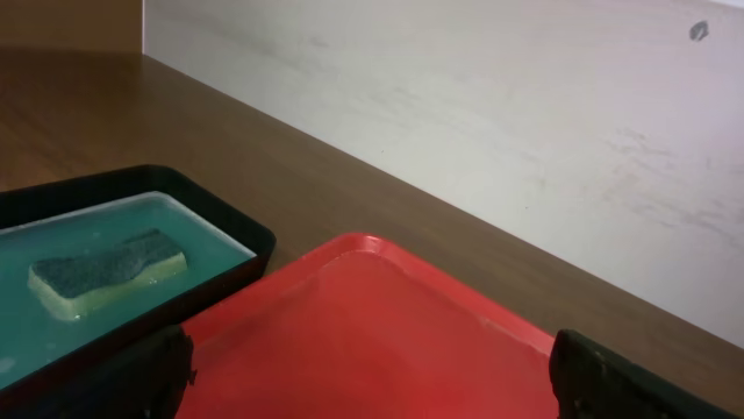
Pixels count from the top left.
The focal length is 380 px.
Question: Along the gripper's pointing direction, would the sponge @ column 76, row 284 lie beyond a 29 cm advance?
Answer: No

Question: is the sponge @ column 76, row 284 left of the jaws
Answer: Yes

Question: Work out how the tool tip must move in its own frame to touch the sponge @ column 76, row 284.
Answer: Left 21.4 cm, down 9.3 cm, forward 15.1 cm

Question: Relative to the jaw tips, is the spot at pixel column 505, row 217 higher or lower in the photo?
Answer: Higher

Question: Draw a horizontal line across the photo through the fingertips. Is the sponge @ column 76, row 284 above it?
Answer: Yes

